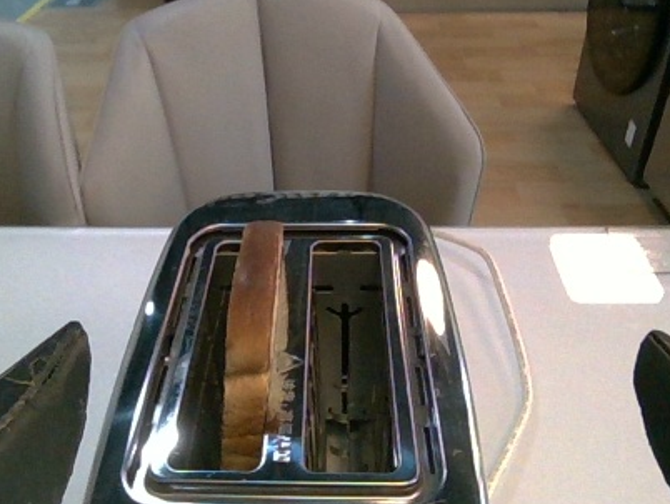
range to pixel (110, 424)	276 millimetres
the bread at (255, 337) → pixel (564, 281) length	442 millimetres
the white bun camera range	White bun not found
